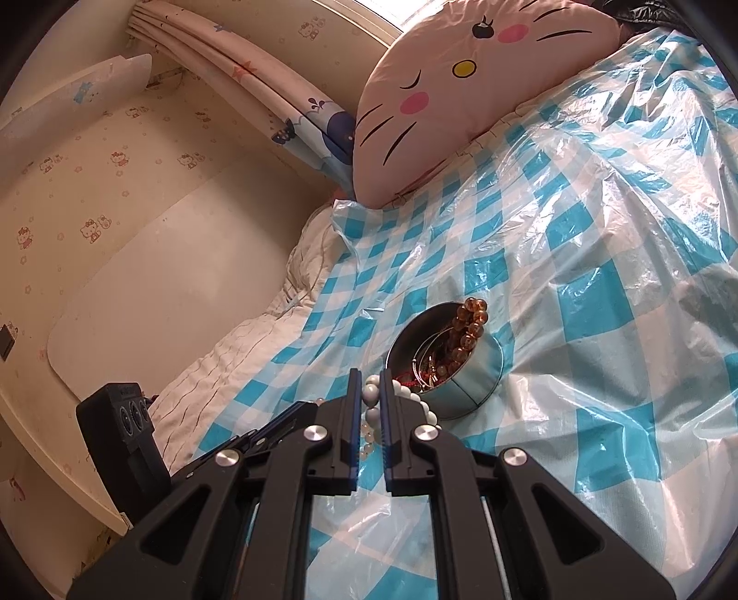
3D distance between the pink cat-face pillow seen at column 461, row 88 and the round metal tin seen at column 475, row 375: 777 millimetres
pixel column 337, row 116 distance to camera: 891 millimetres
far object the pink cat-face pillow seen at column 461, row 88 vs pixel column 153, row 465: the pink cat-face pillow seen at column 461, row 88
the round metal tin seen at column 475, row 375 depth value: 203 millimetres
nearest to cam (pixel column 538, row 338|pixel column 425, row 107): pixel column 538, row 338
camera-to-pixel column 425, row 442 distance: 74 millimetres
